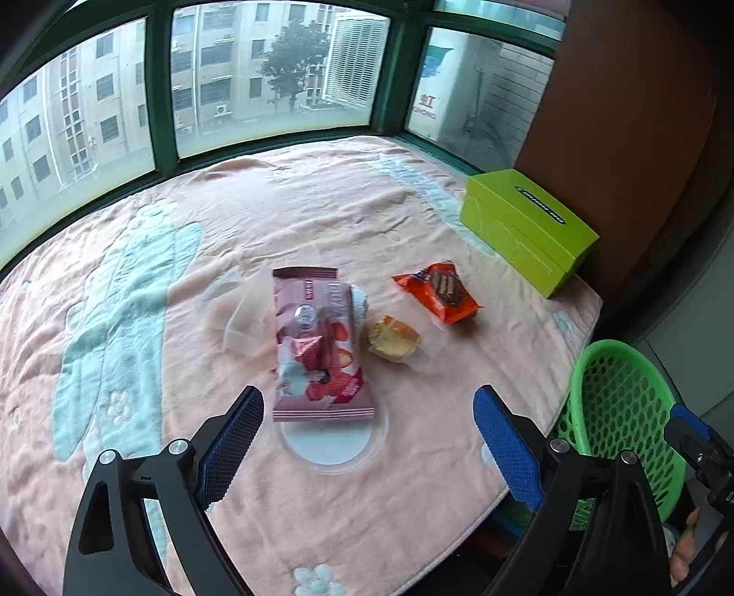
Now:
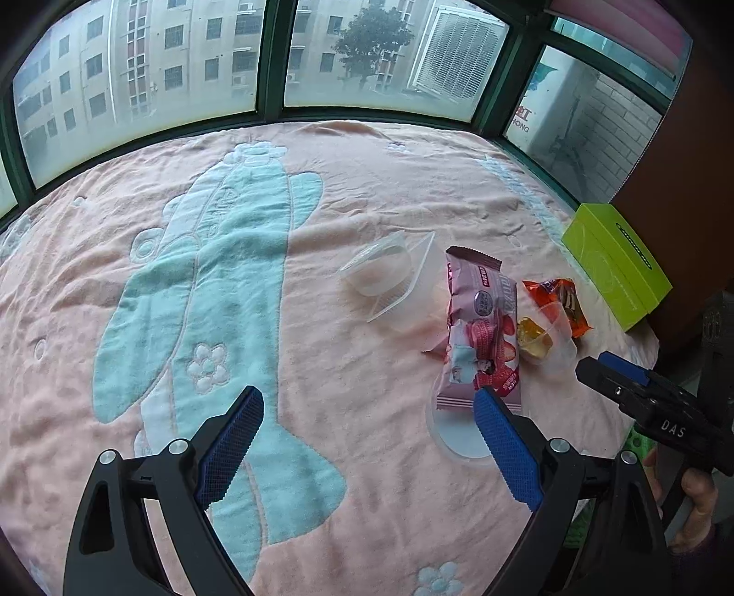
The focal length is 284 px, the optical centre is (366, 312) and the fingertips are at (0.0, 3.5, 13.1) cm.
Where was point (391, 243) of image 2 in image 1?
[221, 282]
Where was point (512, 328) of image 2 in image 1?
[345, 334]
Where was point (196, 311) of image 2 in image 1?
[108, 366]
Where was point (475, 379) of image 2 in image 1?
[308, 390]
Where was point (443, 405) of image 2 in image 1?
[280, 417]
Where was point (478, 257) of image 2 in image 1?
[307, 271]
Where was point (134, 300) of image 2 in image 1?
[70, 365]
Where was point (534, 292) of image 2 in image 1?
[405, 286]
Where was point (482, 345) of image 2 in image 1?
[308, 357]
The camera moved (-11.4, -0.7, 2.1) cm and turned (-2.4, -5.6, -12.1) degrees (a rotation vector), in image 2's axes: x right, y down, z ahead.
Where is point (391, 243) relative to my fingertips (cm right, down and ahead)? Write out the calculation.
Same point in image 1: (221, 282)
Lens distortion: too large to triangulate
Estimated depth ≈ 21.6 cm
Right of the camera ≈ 2.0 cm
Down from the camera ≈ -5.4 cm
Offset = (right, down, depth) - fingertips = (2.0, -5.4, 21.6) - (0.0, 3.5, 13.1) = (2.0, -8.9, 8.5) cm
Between the fingers? no
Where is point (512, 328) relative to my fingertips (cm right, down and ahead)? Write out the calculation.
Same point in image 1: (345, 334)
Lens distortion: too large to triangulate
Estimated depth ≈ 20.5 cm
Right of the camera ≈ 11.7 cm
Down from the camera ≈ 1.3 cm
Offset = (right, down, depth) - fingertips = (11.7, 1.3, 20.5) - (0.0, 3.5, 13.1) = (11.7, -2.2, 7.4) cm
Between the fingers? no
